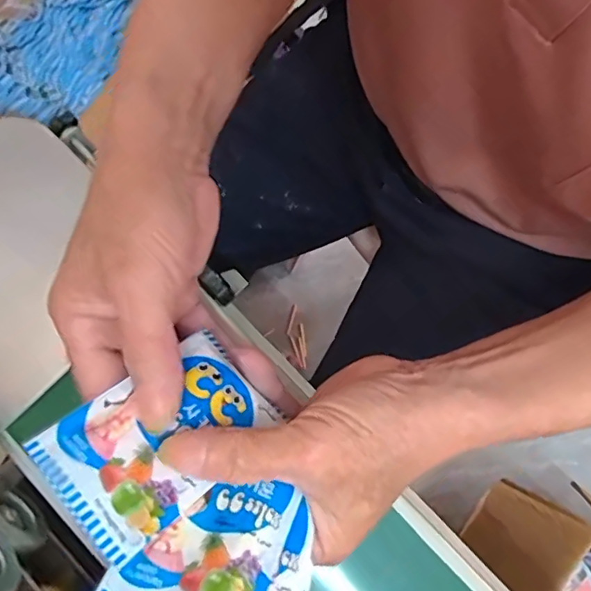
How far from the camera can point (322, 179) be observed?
1.668ft

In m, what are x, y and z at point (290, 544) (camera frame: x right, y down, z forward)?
(-0.002, 0.106, 0.227)

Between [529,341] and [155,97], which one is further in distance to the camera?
[529,341]

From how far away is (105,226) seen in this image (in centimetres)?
23.0

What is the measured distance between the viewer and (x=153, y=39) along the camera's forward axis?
10.06 inches

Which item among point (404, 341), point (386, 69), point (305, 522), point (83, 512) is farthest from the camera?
point (404, 341)

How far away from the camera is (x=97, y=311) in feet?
0.80

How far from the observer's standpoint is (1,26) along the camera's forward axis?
2.377ft

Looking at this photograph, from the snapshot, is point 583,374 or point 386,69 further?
point 386,69

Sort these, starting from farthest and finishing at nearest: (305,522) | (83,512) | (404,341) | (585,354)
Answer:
(404,341)
(585,354)
(305,522)
(83,512)

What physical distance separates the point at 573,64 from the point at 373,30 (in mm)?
140

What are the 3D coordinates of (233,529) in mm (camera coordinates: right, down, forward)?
(-26, 97, 221)

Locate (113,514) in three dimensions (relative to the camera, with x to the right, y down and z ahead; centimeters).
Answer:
(-7.3, 8.9, 21.5)

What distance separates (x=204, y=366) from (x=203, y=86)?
14.1cm

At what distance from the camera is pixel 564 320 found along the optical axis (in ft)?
0.93

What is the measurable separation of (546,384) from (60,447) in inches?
8.69

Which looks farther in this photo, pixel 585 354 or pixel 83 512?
pixel 585 354

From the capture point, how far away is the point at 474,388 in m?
0.25

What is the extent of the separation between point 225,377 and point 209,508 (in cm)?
6.2

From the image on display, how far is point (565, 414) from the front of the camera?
25.0 centimetres

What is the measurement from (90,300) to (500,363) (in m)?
0.20

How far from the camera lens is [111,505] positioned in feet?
0.71

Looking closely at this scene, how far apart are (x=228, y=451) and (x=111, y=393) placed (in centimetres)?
6.3
